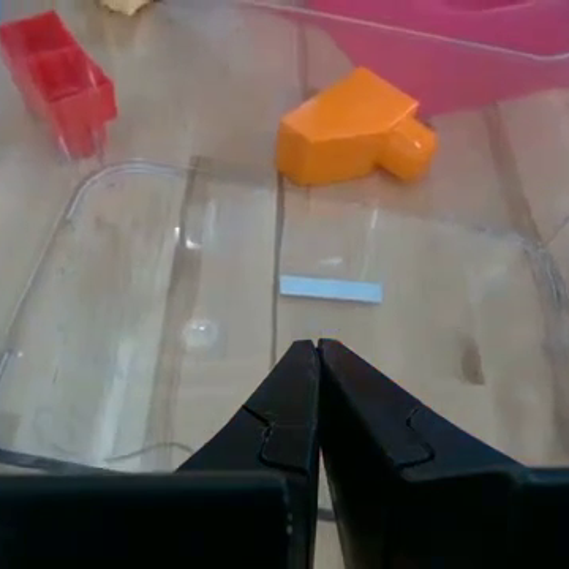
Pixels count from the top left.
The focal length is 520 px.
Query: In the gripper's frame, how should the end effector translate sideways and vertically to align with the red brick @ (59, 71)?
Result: left: 106 mm, up: 64 mm
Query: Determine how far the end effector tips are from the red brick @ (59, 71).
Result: 191 mm
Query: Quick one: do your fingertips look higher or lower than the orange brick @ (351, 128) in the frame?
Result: lower
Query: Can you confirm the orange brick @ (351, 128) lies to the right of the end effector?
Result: yes
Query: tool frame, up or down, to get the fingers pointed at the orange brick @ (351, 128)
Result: up
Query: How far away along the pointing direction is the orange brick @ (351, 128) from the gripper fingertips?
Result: 153 mm
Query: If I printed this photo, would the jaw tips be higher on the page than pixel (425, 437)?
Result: yes
